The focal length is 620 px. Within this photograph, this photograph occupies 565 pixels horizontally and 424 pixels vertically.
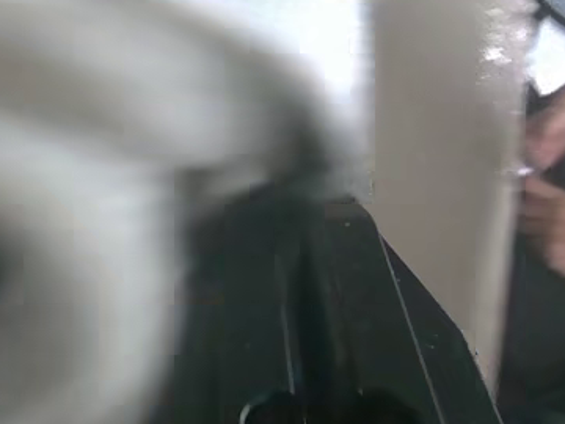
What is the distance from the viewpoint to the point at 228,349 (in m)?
0.06

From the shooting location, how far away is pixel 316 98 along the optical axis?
7.3 cm

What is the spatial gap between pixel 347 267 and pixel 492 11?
0.813 feet

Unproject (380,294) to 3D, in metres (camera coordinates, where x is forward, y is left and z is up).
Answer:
(0.067, -0.010, -0.009)

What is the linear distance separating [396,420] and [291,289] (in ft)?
0.06

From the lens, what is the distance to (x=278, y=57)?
6.8 cm

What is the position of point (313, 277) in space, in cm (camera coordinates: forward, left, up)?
(6.8, -0.3, -0.7)

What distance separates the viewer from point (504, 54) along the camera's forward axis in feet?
0.90

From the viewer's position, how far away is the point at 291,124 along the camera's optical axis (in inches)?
2.95

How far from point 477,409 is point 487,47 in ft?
0.77

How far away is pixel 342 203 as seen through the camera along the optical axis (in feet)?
0.24

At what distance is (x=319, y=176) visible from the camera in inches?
3.15

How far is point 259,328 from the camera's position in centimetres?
6.3

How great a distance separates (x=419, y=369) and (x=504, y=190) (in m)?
0.18
